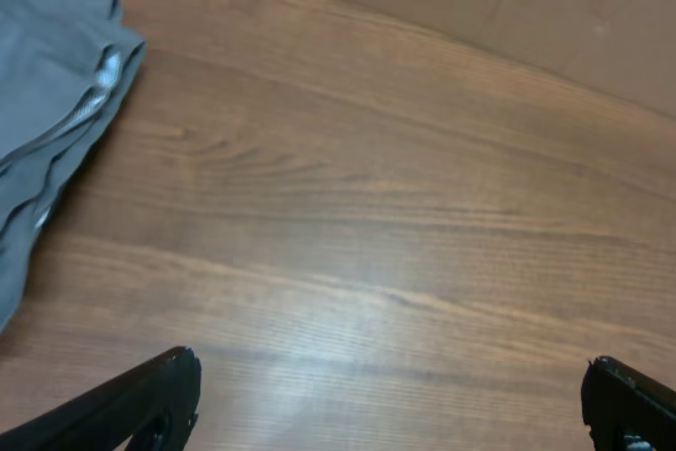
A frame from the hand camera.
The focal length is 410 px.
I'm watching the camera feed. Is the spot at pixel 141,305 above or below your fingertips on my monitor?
The spot at pixel 141,305 appears above the fingertips in the image.
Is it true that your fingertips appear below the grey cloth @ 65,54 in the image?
Yes.
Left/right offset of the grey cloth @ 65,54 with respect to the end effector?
The TCP must translate sideways to align with the grey cloth @ 65,54, by 241 mm left.
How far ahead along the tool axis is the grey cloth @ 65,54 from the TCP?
Looking down the gripper's axis, the fingertips are behind the grey cloth @ 65,54 by 249 mm.
